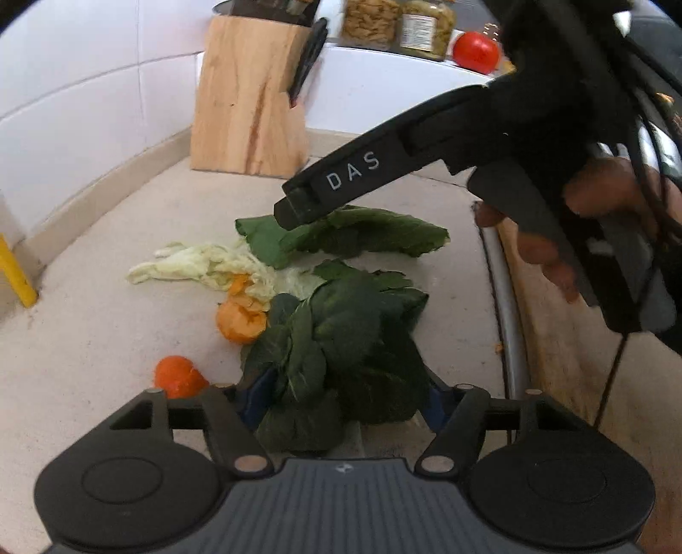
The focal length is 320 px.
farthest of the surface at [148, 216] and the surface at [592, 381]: the surface at [148, 216]
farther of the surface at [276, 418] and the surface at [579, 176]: the surface at [276, 418]
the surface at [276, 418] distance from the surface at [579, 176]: 0.141 m
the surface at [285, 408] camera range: 0.119 m
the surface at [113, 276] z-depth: 0.226 m
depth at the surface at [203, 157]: 0.364 m
